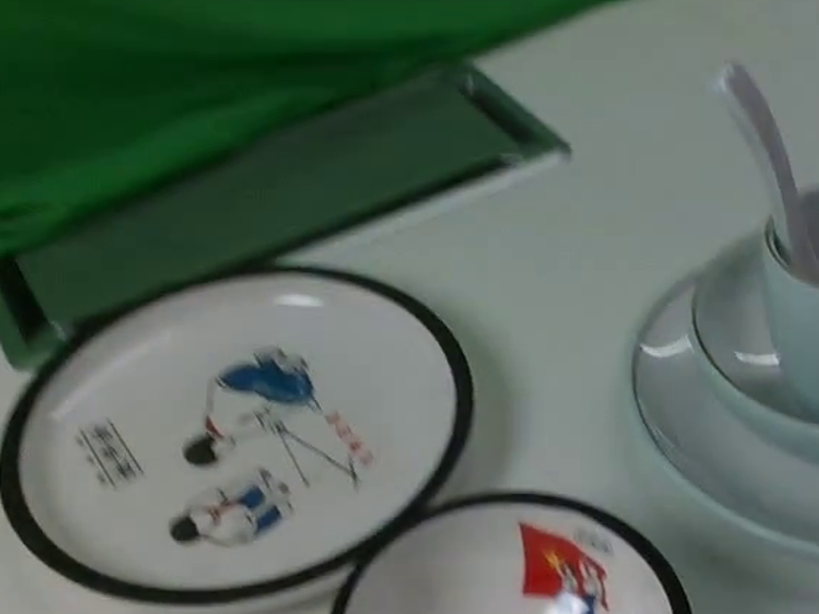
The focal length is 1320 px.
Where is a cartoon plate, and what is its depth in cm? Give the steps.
Position in the image: (236, 430)
Endpoints: (5, 505), (470, 384)
Span in the image = √((470 - 5)² + (505 - 384)²) = 480 px
Physical span ≈ 18.9 cm
Depth = focal length × physical span / span in the image = 1320 × 18.9 / 480 = 52.0 cm
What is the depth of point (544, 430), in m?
0.560
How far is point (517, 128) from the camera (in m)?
0.736
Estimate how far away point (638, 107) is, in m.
0.748
